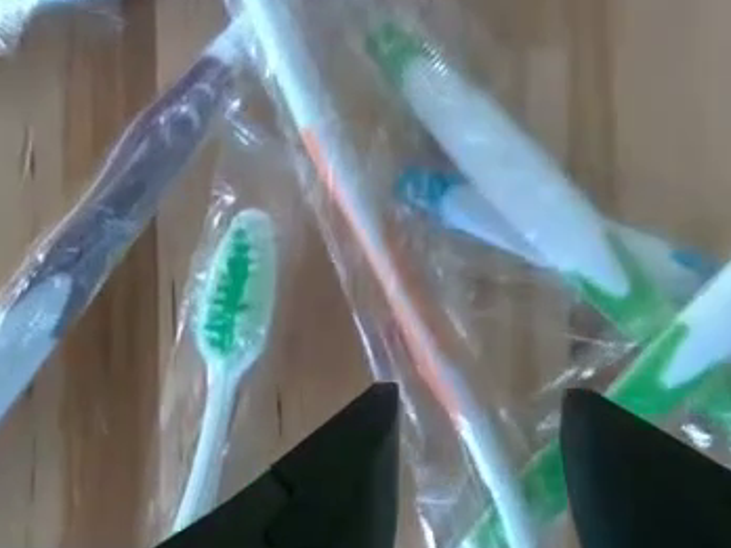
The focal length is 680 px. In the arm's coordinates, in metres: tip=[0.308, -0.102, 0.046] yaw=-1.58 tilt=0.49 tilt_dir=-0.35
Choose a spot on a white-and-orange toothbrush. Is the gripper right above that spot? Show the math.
White-and-orange toothbrush: pixel (416, 347)
Going straight down, the gripper lands at: (448, 420)
Gap right in the picture ~ -0.006 m
Gap up in the picture ~ 0.015 m
Picture right, in the arm's axes = (cos(yaw), sin(yaw)) = (cos(-1.58), sin(-1.58)) = (-0.009, -1.000)
Picture up, in the arm's axes = (-sin(yaw), cos(yaw)) = (1.000, -0.009)
Move = gap right * picture right + gap up * picture up = -0.006 * (-0.009, -1.000) + 0.015 * (1.000, -0.009) = (0.015, 0.006) m
New position = tip + move = (0.308, -0.102) + (0.015, 0.006) = (0.323, -0.096) m
Length of the move = sqrt(0.015**2 + 0.006**2) = 0.016 m
Lined up (within 0.02 m)? 0.016 < 0.02, so yes
